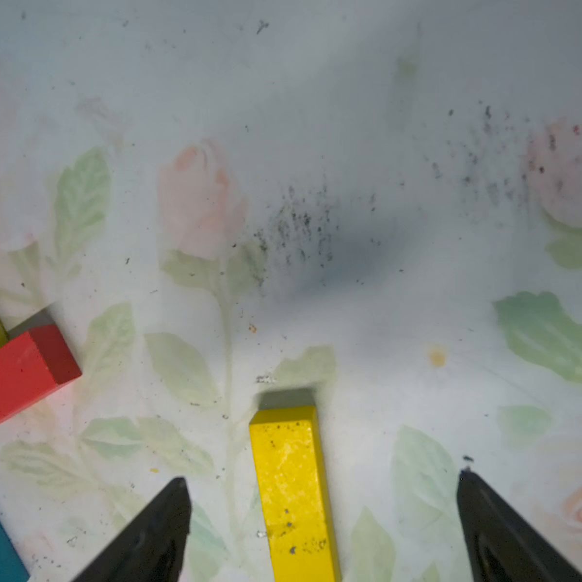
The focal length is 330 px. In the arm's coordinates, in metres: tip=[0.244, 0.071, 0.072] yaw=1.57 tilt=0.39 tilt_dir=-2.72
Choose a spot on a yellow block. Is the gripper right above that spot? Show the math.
Yellow block: at (283, 431)
Spot straight below the gripper: (335, 396)
Gap right in the image ≈ -0.021 m
Gap up in the image ≈ -0.011 m
Image right, in the arm's axes = (cos(yaw), sin(yaw)) = (cos(1.57), sin(1.57)) = (0.001, 1.000)
Image up, in the arm's axes = (-sin(yaw), cos(yaw)) = (-1.000, 0.001)
Move = gap right * image right + gap up * image up = -0.021 * (0.001, 1.000) + (-0.011) * (-1.000, 0.001) = (0.011, -0.021) m
New position = tip + move = (0.244, 0.071) + (0.011, -0.021) = (0.255, 0.050) m
Distance to move = sqrt(0.011^2 + (-0.021)^2) = 0.024 m
Lined up (within 0.02 m)? 0.024 >= 0.02, so no
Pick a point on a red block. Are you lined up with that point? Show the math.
Red block: at (15, 377)
Spot straight below the gripper: (335, 396)
Gap right in the image ≈ -0.157 m
Gap up in the image ≈ 0.005 m
Image right, in the arm's axes = (cos(yaw), sin(yaw)) = (cos(1.57), sin(1.57)) = (0.001, 1.000)
Image up, in the arm's axes = (-sin(yaw), cos(yaw)) = (-1.000, 0.001)
Move = gap right * image right + gap up * image up = -0.157 * (0.001, 1.000) + 0.005 * (-1.000, 0.001) = (-0.005, -0.157) m
New position = tip + move = (0.244, 0.071) + (-0.005, -0.157) = (0.239, -0.086) m
Distance to move = sqrt((-0.005)^2 + (-0.157)^2) = 0.157 m
Lined up (within 0.02 m)? 0.157 >= 0.02, so no
